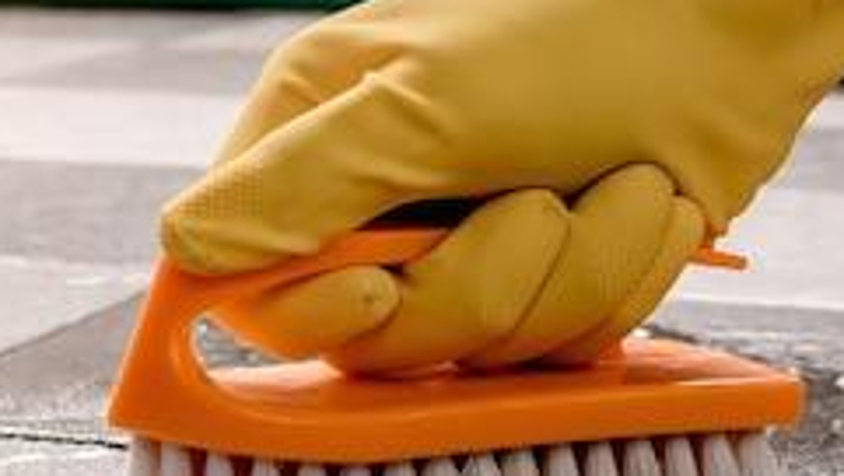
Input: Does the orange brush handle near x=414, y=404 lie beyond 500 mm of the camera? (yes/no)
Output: Yes.
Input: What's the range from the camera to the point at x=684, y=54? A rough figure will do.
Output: 1024 mm.
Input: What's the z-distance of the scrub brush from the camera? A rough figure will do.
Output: 1014 mm.
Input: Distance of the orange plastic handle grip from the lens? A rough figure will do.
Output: 1004 mm.
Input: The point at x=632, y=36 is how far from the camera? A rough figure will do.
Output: 1020 mm.
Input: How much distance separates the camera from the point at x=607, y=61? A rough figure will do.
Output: 1015 mm.
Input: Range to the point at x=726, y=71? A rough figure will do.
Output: 1030 mm.
